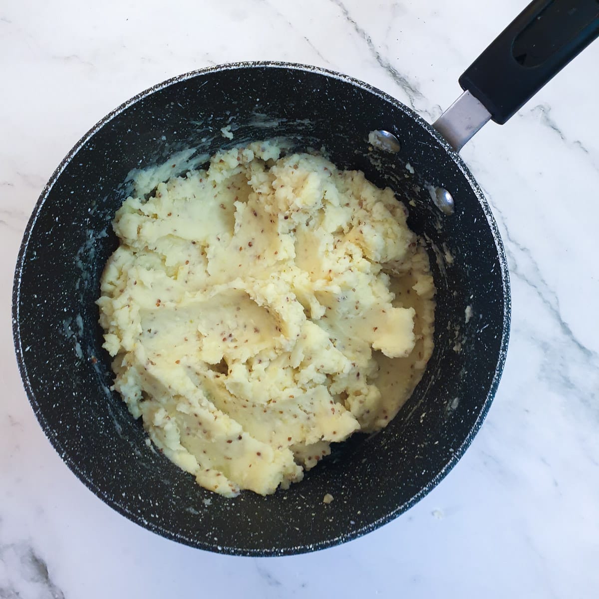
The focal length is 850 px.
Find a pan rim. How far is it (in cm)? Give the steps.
Position in the image: (198, 542)
Edges: (15, 333), (508, 294)
Span in pixels = √((508 - 15)² + (333 - 294)²) = 495 px
True span ≈ 19.5 cm
Distance = focal length × true span / span in pixels = 850 × 19.5 / 495 = 33.5 cm
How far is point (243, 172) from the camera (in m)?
0.39
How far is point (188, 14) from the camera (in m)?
0.39
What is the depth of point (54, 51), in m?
0.39
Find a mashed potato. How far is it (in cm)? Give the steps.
Position in the image: (265, 314)
Edges: (164, 452), (361, 172)
Span in pixels = √((361 - 164)² + (452 - 172)²) = 342 px
True span ≈ 14.9 cm
Distance = focal length × true span / span in pixels = 850 × 14.9 / 342 = 37.0 cm
